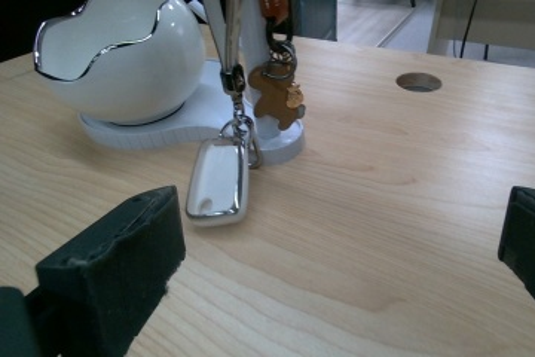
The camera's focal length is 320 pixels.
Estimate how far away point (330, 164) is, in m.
0.257
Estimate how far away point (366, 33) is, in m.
2.307
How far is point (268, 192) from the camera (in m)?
0.235
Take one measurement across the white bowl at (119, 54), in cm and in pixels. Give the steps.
Real size ~ 13.1 cm
Edges: (34, 62), (202, 62)
Apparent size = 202 - 34 = 168 px
